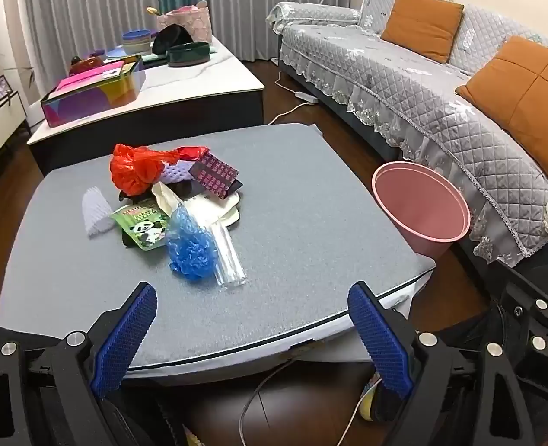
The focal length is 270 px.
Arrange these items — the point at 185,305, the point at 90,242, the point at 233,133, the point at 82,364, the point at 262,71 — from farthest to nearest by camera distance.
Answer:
the point at 262,71 → the point at 233,133 → the point at 90,242 → the point at 185,305 → the point at 82,364

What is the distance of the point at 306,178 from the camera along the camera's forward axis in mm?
477

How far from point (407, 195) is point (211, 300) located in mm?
564

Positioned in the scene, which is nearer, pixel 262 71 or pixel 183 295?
pixel 183 295

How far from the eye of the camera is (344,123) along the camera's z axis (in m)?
1.278

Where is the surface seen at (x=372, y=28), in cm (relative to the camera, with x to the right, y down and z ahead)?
(75.5, -139.3, 145.6)

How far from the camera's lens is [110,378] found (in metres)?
0.063

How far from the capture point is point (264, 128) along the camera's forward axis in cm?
59.1

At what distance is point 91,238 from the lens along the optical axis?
1.189 feet

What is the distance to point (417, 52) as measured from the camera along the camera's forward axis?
1.096 m

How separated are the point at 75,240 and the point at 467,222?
2.485 feet

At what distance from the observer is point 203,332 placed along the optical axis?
0.936ft

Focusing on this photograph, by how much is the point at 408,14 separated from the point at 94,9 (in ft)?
7.513

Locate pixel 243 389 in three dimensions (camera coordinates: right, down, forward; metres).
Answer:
(-0.058, 0.356, 0.485)

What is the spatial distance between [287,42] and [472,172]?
4.827 ft

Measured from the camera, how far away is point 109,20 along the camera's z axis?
136.3 cm

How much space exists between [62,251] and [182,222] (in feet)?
0.808

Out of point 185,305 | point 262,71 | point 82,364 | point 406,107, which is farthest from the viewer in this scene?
point 262,71

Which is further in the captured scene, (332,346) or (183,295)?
(332,346)

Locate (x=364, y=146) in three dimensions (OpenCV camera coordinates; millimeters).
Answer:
(421, -342, 1134)

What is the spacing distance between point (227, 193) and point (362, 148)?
2.972 feet

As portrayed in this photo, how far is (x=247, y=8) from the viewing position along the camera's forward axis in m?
1.706

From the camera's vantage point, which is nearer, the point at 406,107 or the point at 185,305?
the point at 185,305
